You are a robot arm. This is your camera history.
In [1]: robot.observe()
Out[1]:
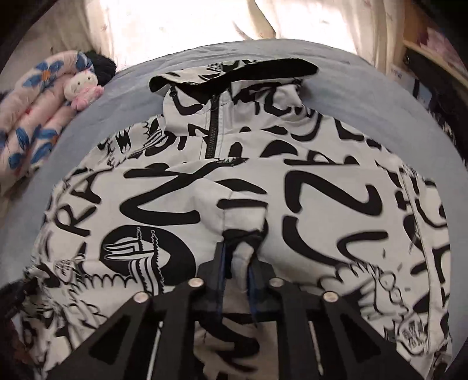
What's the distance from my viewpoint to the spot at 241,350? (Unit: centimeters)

8.8 cm

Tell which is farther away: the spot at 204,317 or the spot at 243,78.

the spot at 243,78

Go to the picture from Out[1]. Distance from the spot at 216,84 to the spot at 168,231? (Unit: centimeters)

24.2 cm

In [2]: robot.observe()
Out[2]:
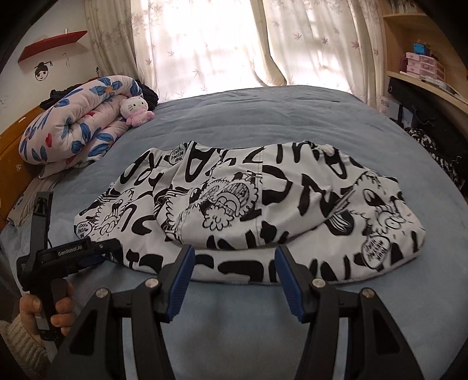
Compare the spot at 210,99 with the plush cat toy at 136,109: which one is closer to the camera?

the plush cat toy at 136,109

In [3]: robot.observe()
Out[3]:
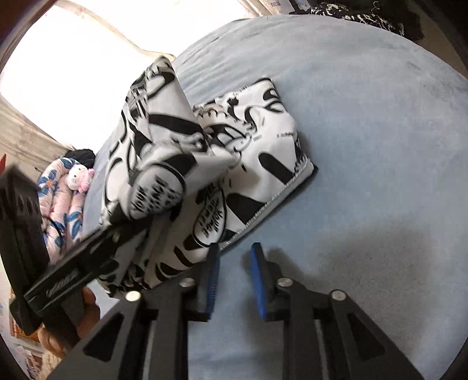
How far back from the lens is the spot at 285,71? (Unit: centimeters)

21.7 cm

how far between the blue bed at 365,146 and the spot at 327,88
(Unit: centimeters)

9.9 cm

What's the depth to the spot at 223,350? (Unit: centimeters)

11.2 cm

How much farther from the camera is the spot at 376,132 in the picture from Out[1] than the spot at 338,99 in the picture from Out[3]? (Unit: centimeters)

6.3 cm

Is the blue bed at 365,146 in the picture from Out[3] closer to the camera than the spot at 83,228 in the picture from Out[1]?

yes

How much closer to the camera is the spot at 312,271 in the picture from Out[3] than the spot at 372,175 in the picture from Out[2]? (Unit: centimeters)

13.3 cm

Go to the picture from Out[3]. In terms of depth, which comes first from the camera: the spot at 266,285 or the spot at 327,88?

the spot at 266,285

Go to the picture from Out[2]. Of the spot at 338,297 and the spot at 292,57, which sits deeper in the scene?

the spot at 292,57

